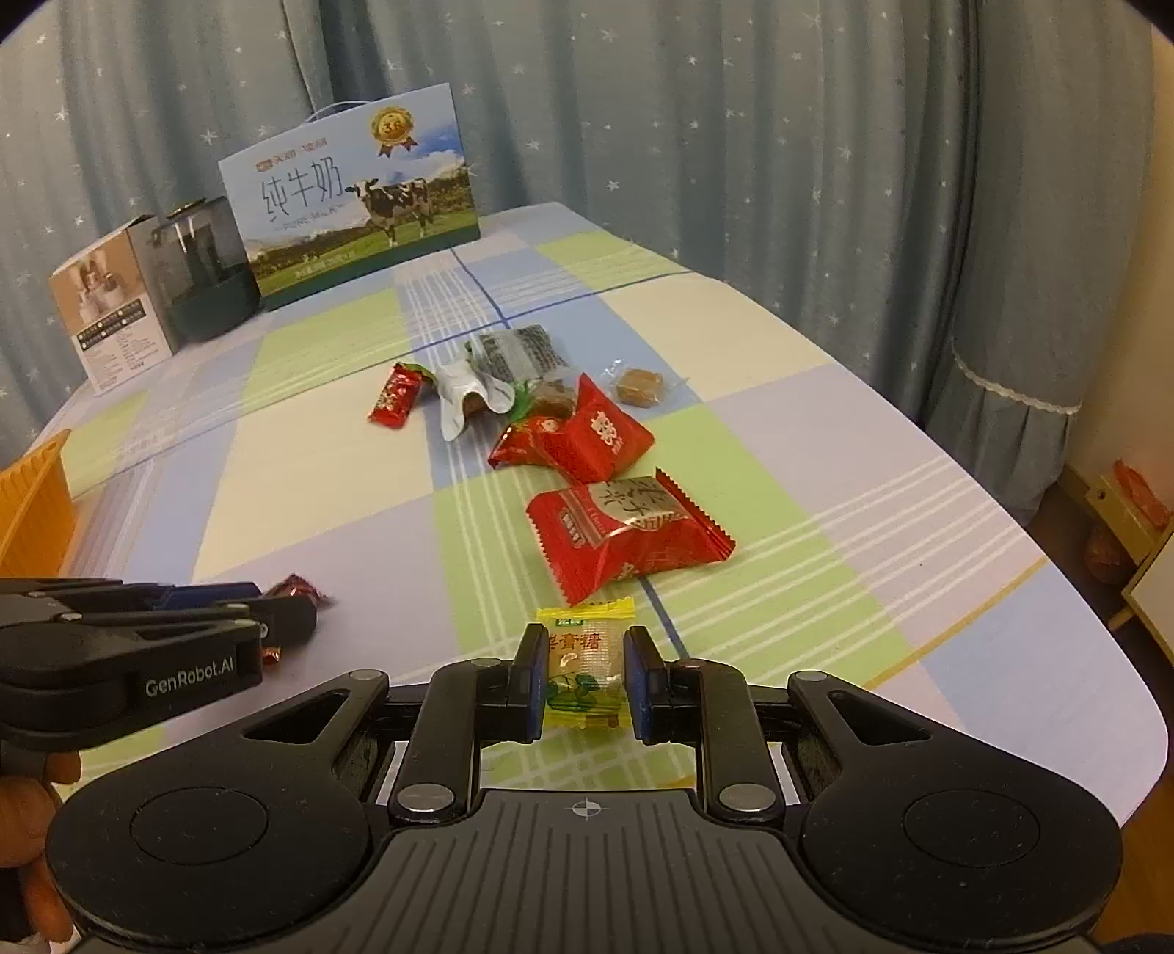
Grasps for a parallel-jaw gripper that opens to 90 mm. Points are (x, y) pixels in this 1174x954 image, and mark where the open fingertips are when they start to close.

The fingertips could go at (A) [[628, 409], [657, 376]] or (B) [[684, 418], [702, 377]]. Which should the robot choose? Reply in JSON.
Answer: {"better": "A", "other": "misses"}

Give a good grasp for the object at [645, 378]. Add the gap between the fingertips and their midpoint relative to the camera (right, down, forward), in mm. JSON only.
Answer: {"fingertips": [[614, 412], [660, 371]], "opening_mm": 49, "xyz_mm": [30, -66, 302]}

